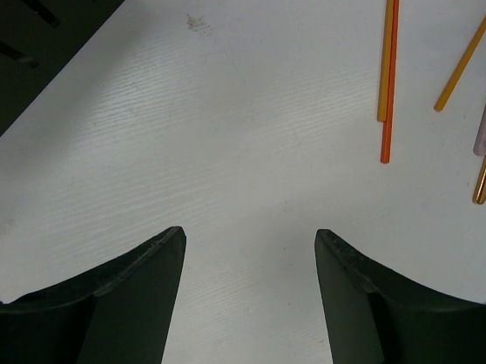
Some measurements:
Horizontal alignment with the black caddy near 39,34 requires moving which way, left or right? left
How far away along the pointing direction is the black caddy near 39,34 from the gripper fingertips? 12.9 cm
